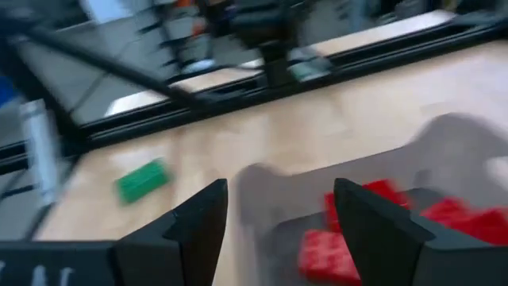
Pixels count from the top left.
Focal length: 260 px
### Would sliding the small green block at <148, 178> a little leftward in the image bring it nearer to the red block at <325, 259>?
No

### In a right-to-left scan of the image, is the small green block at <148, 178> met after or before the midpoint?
After

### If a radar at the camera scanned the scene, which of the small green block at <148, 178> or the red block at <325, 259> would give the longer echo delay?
The small green block

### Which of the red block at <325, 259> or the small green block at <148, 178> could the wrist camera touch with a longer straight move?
The small green block

